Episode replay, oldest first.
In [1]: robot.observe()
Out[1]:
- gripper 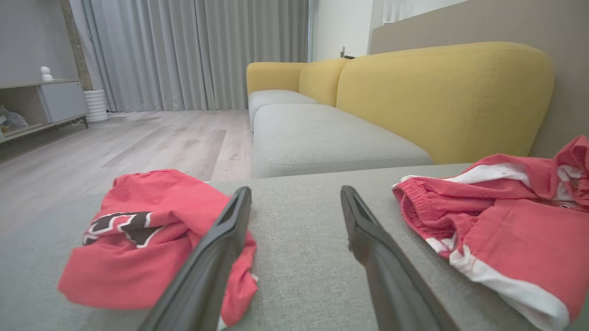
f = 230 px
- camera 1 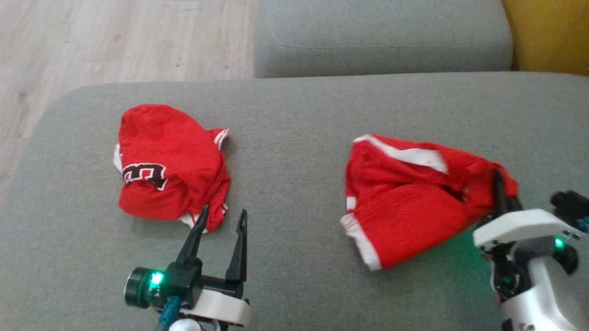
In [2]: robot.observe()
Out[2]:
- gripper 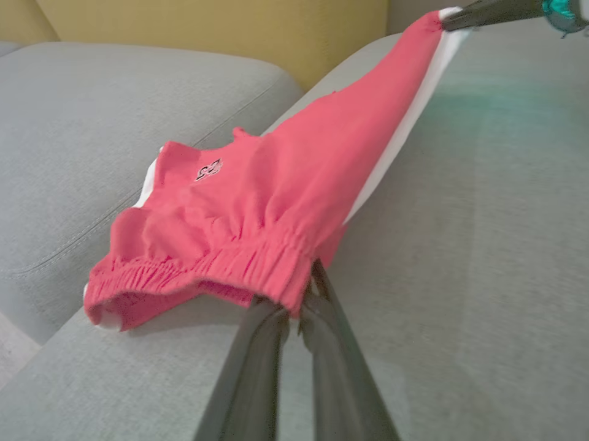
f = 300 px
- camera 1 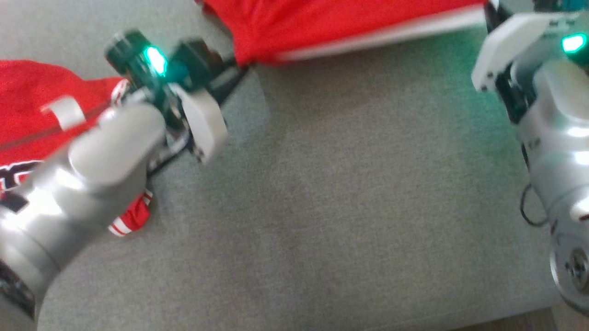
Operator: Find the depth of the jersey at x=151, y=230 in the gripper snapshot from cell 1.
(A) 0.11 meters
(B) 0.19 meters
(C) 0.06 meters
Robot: B
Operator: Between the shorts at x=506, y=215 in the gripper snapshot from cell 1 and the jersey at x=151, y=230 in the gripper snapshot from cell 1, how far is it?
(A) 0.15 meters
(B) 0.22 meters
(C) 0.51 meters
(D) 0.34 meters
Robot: D
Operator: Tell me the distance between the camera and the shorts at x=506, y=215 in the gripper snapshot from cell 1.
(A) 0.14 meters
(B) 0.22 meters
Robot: B
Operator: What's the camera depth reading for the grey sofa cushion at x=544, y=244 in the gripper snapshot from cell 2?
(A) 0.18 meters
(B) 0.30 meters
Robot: A
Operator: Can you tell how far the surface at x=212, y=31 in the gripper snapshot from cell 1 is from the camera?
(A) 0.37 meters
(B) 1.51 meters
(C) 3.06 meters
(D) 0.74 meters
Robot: C
